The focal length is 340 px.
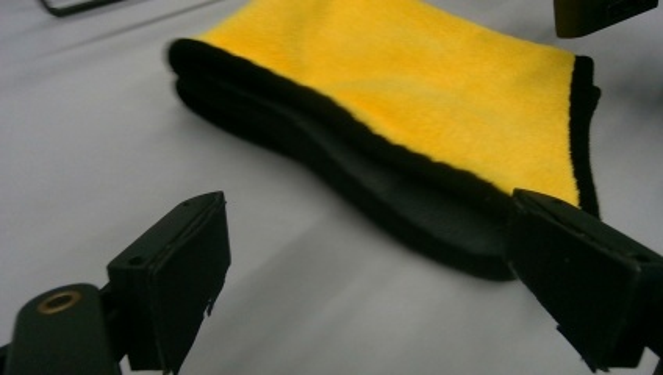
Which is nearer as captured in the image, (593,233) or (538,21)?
(593,233)

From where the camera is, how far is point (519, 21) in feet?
0.86

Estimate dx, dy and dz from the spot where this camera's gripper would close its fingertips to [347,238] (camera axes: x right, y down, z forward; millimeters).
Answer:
(-2, 15, 39)

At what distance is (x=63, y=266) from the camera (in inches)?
5.06

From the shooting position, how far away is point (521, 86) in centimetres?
20.0

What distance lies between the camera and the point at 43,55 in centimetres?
17.5

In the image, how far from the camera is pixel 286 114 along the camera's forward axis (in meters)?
0.16

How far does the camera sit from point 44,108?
160 mm

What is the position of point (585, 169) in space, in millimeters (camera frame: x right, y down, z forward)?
(143, -10, 190)

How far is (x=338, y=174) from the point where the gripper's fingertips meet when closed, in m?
0.05

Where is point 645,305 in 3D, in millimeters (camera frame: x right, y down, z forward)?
(57, 21, 61)

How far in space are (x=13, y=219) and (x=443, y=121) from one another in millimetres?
193

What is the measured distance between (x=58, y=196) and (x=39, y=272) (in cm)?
3.2

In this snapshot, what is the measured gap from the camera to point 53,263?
12.8 cm

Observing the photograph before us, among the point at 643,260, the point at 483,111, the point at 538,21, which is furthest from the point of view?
the point at 538,21

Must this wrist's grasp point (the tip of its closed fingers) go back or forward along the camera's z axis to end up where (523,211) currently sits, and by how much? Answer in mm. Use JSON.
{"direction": "back", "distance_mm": 28}

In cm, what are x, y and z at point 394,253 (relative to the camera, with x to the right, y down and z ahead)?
(2.8, 3.0, 15.2)

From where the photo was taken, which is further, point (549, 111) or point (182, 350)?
point (549, 111)

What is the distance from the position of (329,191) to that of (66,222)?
11.0 centimetres

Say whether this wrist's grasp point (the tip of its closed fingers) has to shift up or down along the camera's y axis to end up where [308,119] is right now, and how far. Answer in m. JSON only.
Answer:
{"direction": "up", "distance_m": 0.040}

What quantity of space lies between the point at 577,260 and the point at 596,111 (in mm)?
206

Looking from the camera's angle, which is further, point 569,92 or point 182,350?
point 569,92

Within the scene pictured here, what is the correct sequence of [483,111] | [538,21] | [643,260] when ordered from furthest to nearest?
1. [538,21]
2. [483,111]
3. [643,260]

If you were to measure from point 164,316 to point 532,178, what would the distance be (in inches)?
6.68

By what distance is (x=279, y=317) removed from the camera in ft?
0.43

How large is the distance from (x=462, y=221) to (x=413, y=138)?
4.5 cm

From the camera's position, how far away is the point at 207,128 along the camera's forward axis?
16.9 cm
